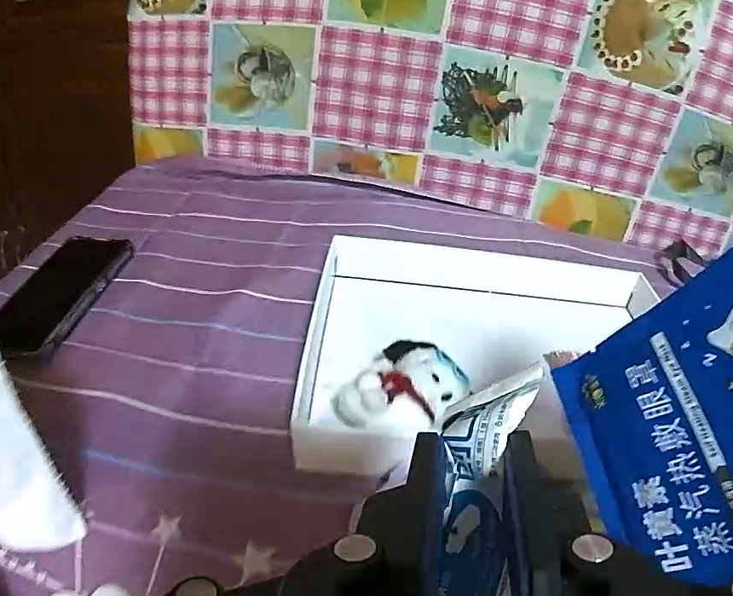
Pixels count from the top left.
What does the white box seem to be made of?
It seems to be made of cardboard.
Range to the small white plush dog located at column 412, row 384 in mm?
Approx. 283 mm.
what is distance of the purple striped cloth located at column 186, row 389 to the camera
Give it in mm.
Approx. 320 mm.
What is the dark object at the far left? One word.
Phone
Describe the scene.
A gripper holds a blue-and-white packet in front of an open white box with a small white toy inside. The box sits on a purple striped cloth, with a dark device to the left and a blue packet with white Chinese writing to the right. Behind it is a pink checked covering with pictures of food.
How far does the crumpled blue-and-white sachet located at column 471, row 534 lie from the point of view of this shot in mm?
Approx. 107 mm.
